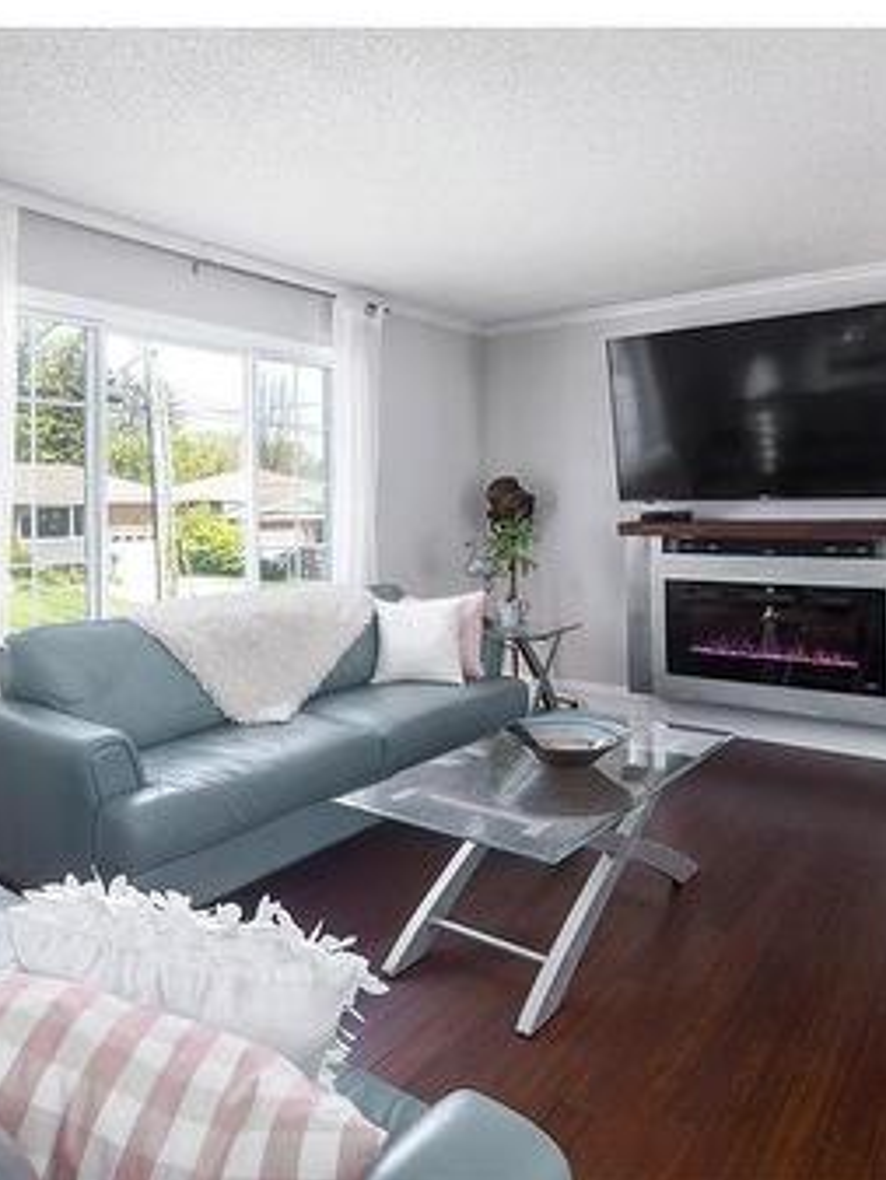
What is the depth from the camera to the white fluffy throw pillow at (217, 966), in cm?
92.4
